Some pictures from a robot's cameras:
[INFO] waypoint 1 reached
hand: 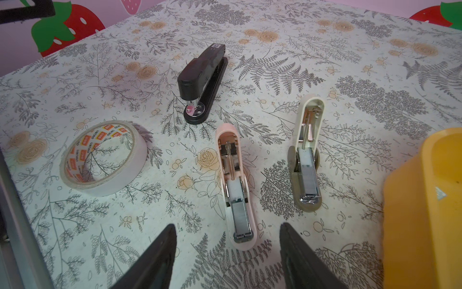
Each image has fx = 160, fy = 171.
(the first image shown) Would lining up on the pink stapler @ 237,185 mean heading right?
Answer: Yes
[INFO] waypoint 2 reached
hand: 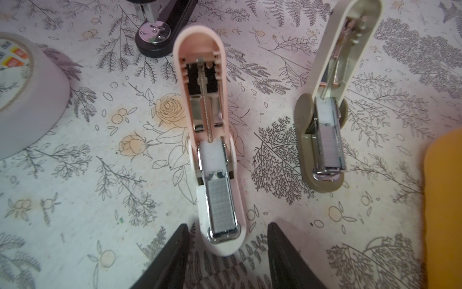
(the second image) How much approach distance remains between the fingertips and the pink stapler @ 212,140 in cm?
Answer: 2.8
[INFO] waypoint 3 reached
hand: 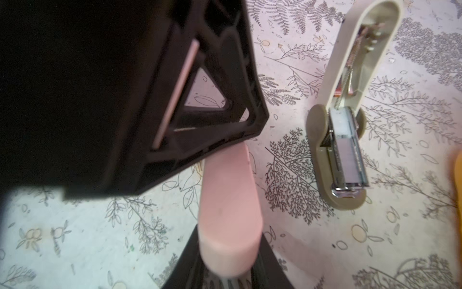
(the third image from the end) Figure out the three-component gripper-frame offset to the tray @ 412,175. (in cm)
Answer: 15.4 to the right, 0.3 up, 4.4 forward
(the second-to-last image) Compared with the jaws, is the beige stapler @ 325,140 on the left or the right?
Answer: right
